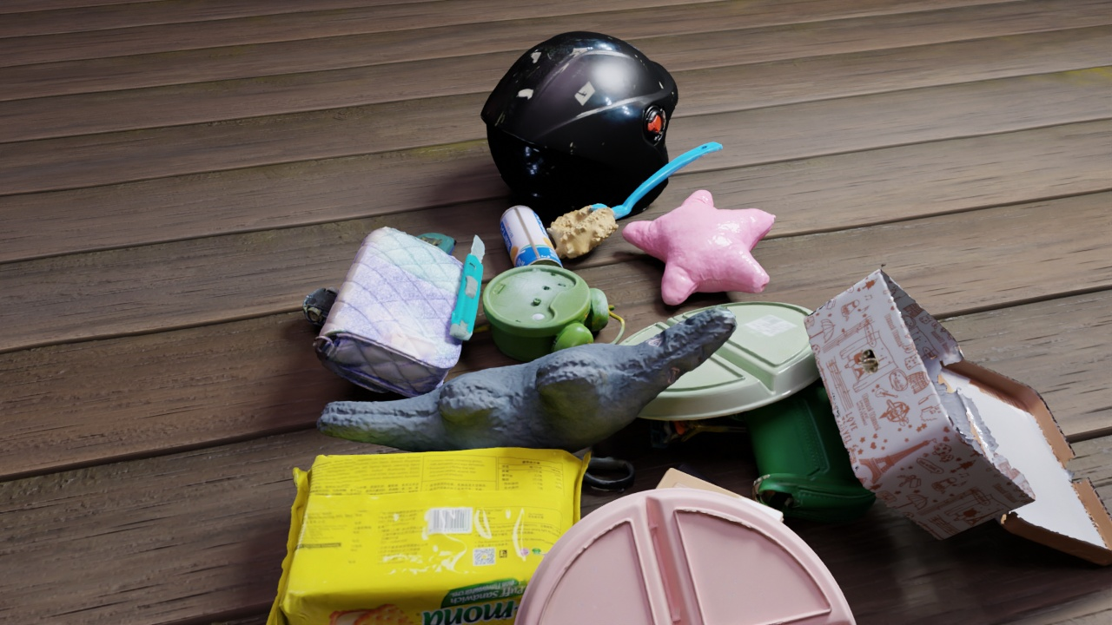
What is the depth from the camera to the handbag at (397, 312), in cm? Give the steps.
Opposite edges: (435, 245), (367, 389)
True size parallel to the image plane ≈ 16.7 cm
Apparent size = sqrt((435 - 367)^2 + (389 - 245)^2) = 159 px
Focal length ≈ 800 px
Depth = focal length * true size / apparent size = 800 * 16.7 / 159 = 84.0 cm
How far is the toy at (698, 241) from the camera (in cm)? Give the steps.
Opposite edges: (621, 230), (769, 230)
True size parallel to the image plane ≈ 17.6 cm
Apparent size = 769 - 621 = 148 px
Depth = focal length * true size / apparent size = 800 * 17.6 / 148 = 95.1 cm
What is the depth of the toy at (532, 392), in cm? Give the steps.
Opposite edges: (318, 430), (736, 326)
True size parallel to the image plane ≈ 36.9 cm
Apparent size = sqrt((736 - 318)^2 + (430 - 326)^2) = 431 px
Depth = focal length * true size / apparent size = 800 * 36.9 / 431 = 68.5 cm
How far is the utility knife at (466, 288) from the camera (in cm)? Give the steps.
Opposite edges: (481, 239), (458, 340)
True size parallel to the image plane ≈ 11.2 cm
Apparent size = sqrt((481 - 458)^2 + (340 - 239)^2) = 104 px
Depth = focal length * true size / apparent size = 800 * 11.2 / 104 = 86.2 cm
